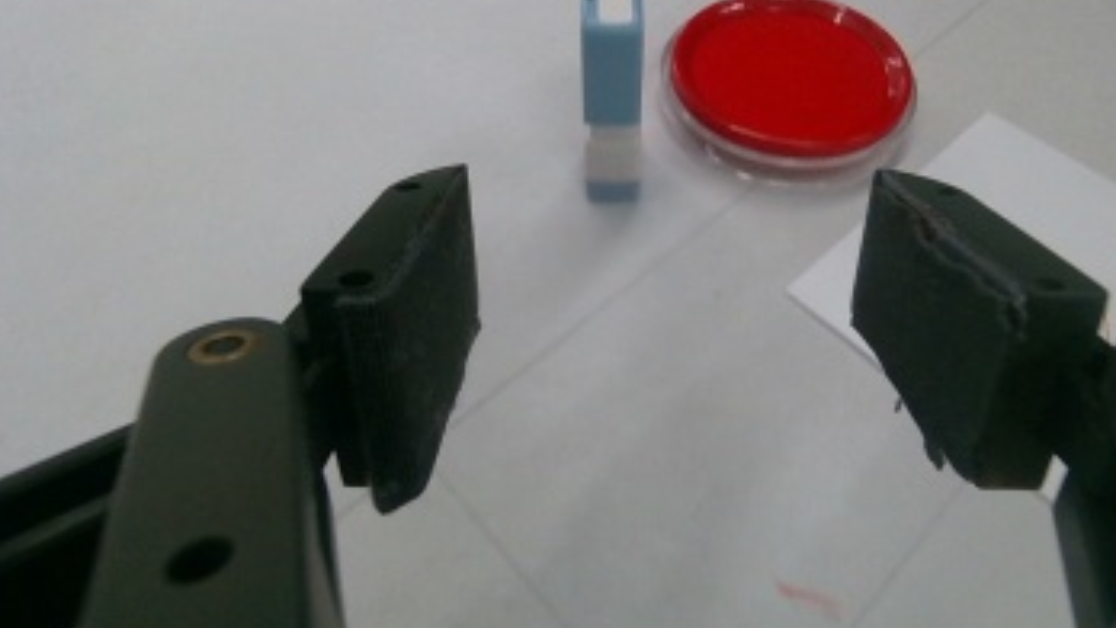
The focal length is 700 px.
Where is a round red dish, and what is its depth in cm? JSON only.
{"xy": [790, 75], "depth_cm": 21.9}
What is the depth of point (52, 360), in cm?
17.2
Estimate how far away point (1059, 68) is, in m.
0.242
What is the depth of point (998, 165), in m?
0.216
